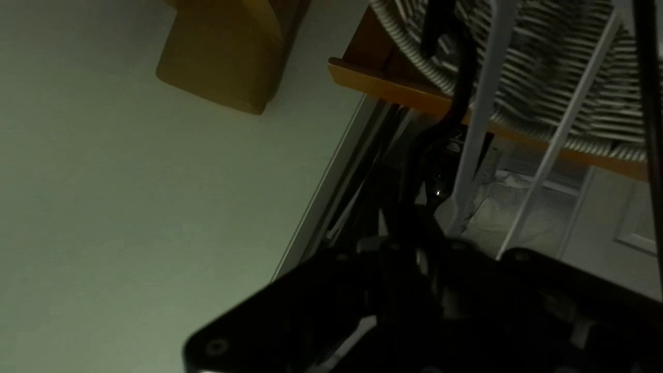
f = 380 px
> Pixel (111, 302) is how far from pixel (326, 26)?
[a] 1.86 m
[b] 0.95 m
[a] 1.86 m
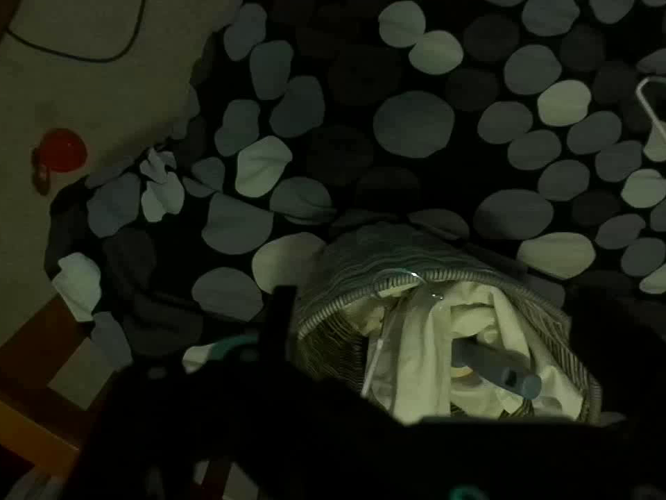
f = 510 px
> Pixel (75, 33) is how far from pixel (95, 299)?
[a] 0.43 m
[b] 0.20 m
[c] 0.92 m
[c] 0.92 m
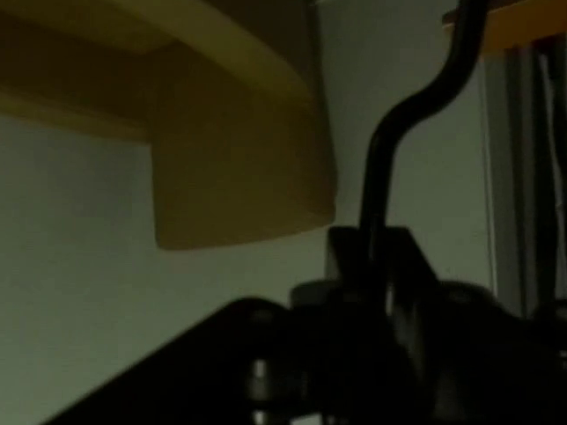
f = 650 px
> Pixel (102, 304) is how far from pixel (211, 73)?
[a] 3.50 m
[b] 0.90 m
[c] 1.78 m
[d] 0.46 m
[b] 0.90 m
